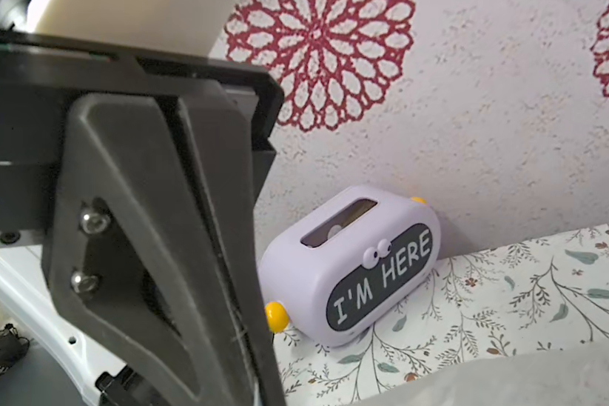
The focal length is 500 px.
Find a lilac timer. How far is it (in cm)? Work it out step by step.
Location: (357, 254)
Endpoints: (311, 213), (383, 312)
Size in pixels = sqrt((383 - 311)**2 + (312 - 213)**2) = 122 px
Physical size ~ 13.2 cm
Distance from the camera = focal length * physical size / size in pixels = 500 * 13.2 / 122 = 54.1 cm
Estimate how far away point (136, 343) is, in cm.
12.9
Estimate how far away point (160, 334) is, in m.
0.132
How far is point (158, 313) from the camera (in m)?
0.138
